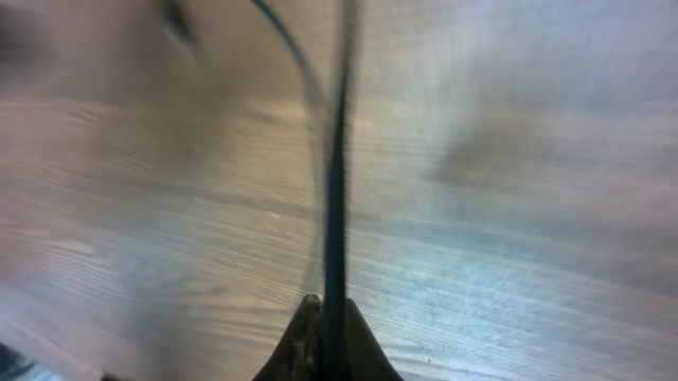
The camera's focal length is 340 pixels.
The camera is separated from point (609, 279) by 18.0 cm.
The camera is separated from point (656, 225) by 16.5 cm.
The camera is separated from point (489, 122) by 18.5 cm.
